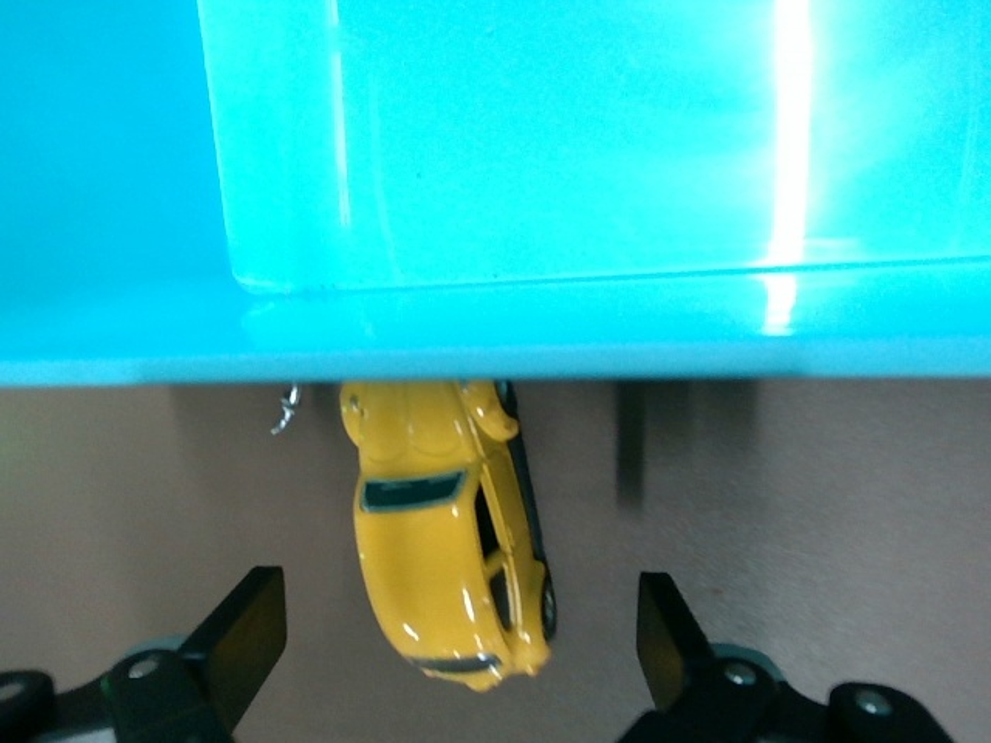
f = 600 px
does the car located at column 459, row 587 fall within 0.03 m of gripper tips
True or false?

true

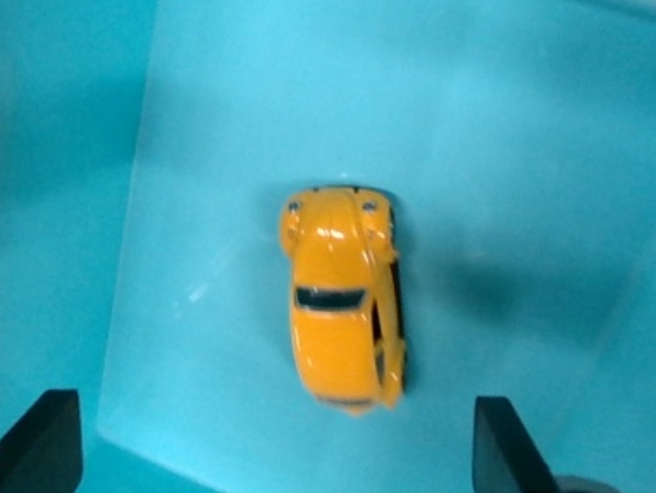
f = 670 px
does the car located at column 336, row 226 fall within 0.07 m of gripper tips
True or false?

false

